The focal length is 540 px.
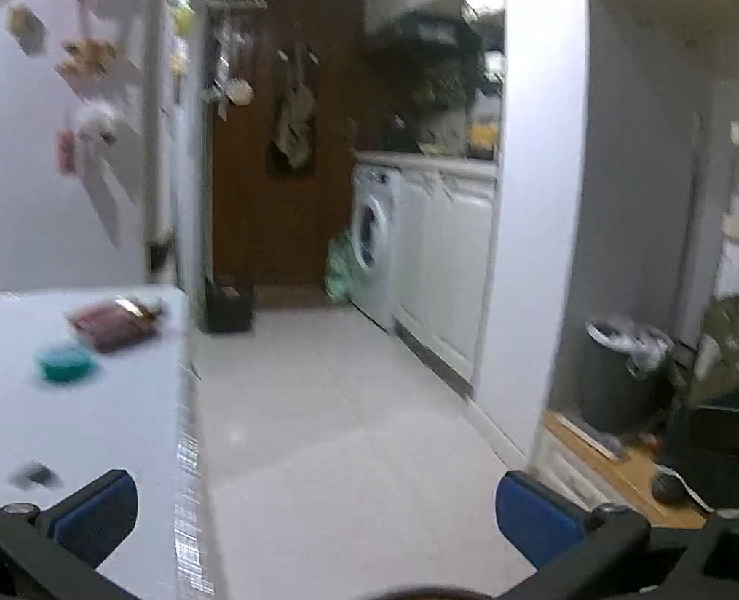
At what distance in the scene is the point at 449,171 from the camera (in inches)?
83.57

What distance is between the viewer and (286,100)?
3156 millimetres

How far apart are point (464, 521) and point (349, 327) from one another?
1.612m

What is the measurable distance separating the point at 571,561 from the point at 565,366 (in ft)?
4.981

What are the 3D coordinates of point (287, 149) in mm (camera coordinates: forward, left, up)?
(3227, 484, 929)

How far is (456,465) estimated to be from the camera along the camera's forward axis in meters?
1.684

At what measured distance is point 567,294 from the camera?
142.7cm

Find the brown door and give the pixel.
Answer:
(289, 146)

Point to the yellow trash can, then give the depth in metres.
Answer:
(416, 597), 0.513 metres

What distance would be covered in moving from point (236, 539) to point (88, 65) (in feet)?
3.910

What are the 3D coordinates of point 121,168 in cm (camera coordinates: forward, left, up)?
(108.3, 53.4, 30.0)

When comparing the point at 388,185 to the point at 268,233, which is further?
the point at 268,233

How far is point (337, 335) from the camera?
9.152ft

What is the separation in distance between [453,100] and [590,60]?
1805 mm

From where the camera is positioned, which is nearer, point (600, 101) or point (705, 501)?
point (705, 501)

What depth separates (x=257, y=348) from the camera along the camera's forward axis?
99.55 inches

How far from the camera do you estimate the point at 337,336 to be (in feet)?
9.048

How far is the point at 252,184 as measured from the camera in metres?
3.199

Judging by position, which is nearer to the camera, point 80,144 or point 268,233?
point 80,144

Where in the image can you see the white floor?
[318,401]

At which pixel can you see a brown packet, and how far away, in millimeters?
[114, 321], 465 millimeters
